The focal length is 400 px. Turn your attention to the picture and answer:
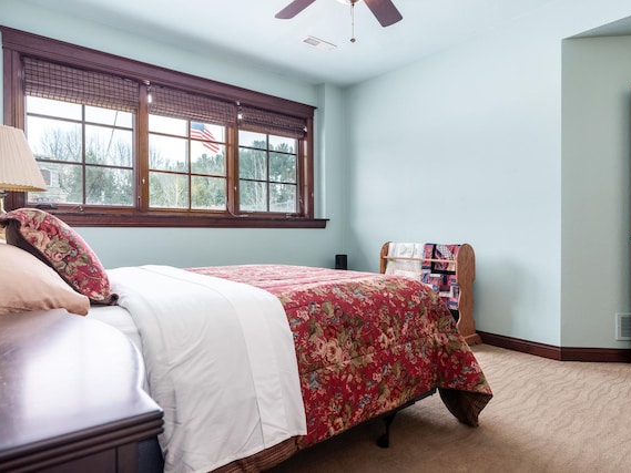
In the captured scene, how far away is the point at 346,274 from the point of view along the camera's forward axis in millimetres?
2099

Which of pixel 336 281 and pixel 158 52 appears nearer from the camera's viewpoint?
pixel 336 281

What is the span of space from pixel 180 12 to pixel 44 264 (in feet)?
8.48

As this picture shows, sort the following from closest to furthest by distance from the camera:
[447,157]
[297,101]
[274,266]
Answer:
[274,266] < [447,157] < [297,101]

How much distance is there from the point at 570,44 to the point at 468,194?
1324 millimetres

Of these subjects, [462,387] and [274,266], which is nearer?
[462,387]

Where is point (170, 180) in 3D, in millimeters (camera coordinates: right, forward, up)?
(-1318, 3653, 513)

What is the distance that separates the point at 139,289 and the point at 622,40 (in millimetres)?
3661

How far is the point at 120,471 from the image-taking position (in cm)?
37

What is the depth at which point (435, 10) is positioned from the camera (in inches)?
120

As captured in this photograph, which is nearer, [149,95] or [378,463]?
[378,463]

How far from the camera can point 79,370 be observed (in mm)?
492

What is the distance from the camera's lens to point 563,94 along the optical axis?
3.01 m

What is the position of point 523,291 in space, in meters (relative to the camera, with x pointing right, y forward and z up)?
(1.67, 3.22, -0.45)

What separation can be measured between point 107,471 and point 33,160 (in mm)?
2540

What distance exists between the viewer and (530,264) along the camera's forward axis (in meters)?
3.18

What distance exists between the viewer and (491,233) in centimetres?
342

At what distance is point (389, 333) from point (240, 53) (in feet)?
10.4

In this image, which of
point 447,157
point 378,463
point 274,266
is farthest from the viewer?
point 447,157

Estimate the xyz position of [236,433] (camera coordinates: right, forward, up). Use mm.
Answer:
(-224, 1145, -562)

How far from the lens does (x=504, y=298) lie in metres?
3.34

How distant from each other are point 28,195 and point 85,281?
2.18m

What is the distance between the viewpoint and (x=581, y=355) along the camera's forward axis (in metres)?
2.98
